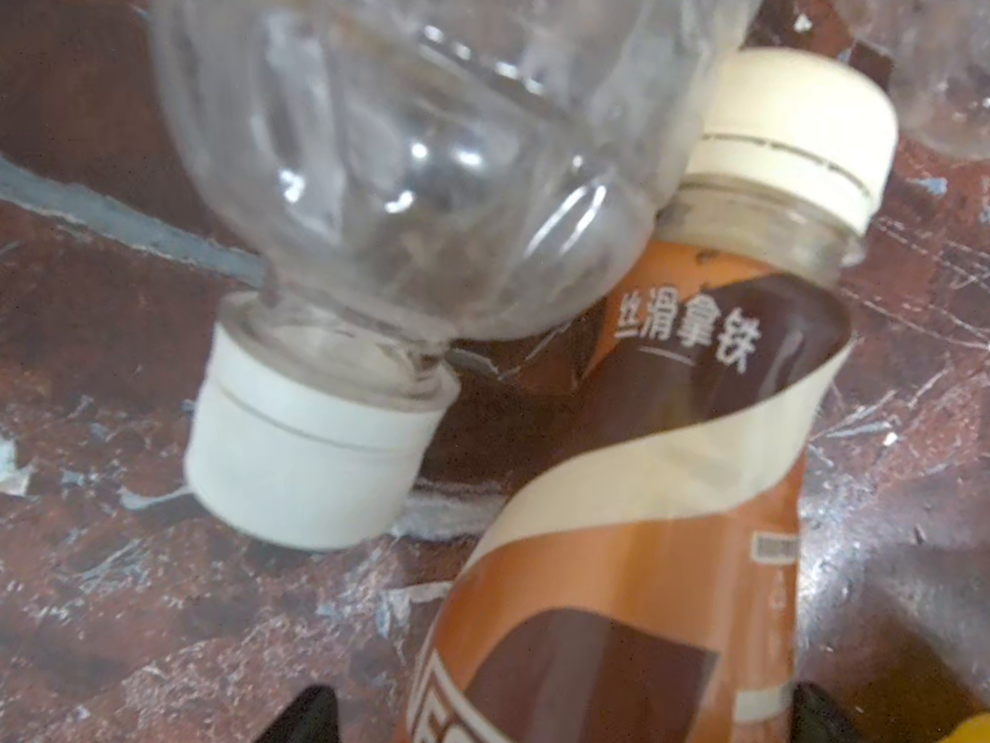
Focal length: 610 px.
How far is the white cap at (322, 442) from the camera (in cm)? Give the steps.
Real size ≈ 2.8 cm
Edges: (199, 394), (414, 478)
Size in the image = √((414 − 199)² + (478 − 394)²) = 231 px
Depth = focal length × real size / size in the image = 610 × 2.8 / 231 = 7.4 cm
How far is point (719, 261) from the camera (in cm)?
8.2
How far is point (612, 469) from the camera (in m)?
0.081
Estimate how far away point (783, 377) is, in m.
0.081
